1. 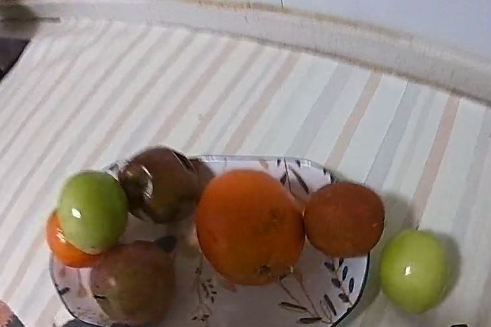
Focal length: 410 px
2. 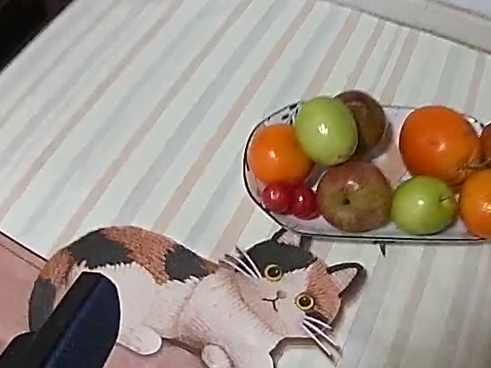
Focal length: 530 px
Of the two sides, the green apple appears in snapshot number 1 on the left.
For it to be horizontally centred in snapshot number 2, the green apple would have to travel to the left.
